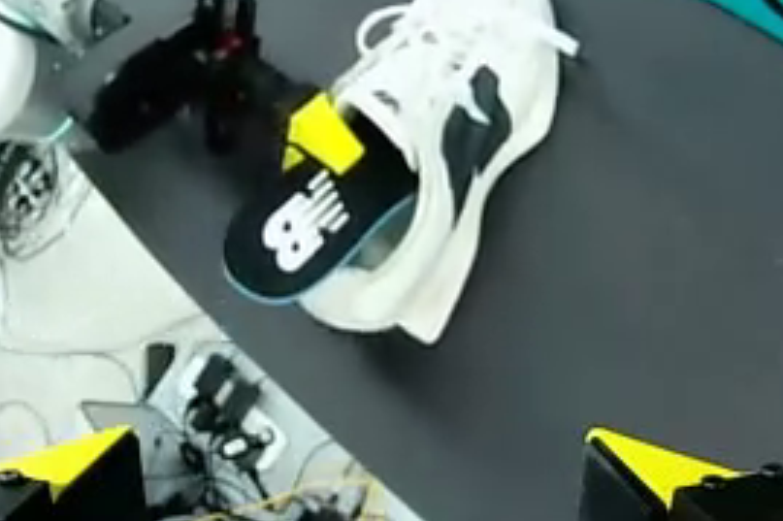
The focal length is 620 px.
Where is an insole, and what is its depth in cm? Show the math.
Location: (307, 222)
Endpoints: (232, 282), (397, 153)
Apparent size = sqrt((397 - 232)^2 + (282 - 153)^2) = 209 px
True size ≈ 11.3 cm
Distance from the camera = focal length * true size / apparent size = 620 * 11.3 / 209 = 33.5 cm
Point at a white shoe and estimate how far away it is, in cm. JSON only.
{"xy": [455, 77], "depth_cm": 35.1}
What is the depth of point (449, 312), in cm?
38.7
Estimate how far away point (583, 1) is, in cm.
41.2
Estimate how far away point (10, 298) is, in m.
1.761
